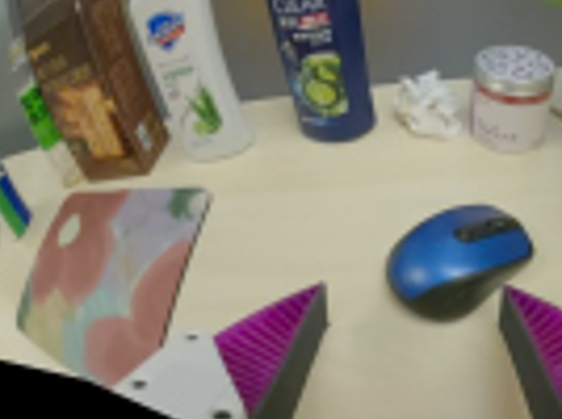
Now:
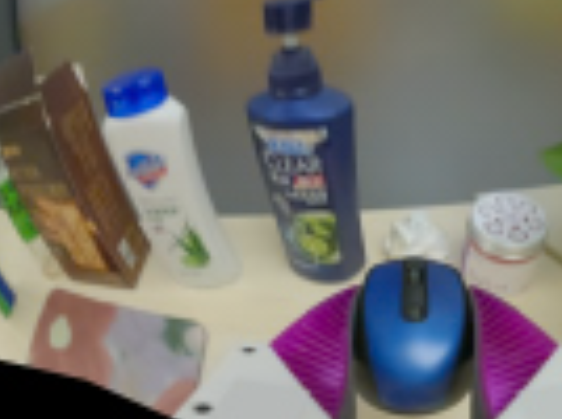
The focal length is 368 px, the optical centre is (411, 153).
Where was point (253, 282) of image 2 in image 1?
[264, 149]
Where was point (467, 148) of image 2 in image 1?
[482, 37]
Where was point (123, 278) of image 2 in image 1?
[139, 164]
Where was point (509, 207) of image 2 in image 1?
[513, 55]
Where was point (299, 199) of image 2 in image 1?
[305, 40]
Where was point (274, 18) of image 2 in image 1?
out of view
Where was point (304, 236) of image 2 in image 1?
[311, 83]
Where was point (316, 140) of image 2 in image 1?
out of view
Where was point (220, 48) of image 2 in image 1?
out of view
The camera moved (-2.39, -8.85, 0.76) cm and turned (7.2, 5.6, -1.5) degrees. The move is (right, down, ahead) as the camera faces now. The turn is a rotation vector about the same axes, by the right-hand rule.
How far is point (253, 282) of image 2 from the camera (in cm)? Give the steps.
Same point in image 1: (264, 149)
Lens distortion: too large to triangulate
Depth by eye ≈ 30.7 cm
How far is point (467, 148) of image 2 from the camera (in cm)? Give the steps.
Same point in image 1: (482, 37)
Lens distortion: too large to triangulate
Depth by eye ≈ 49.5 cm
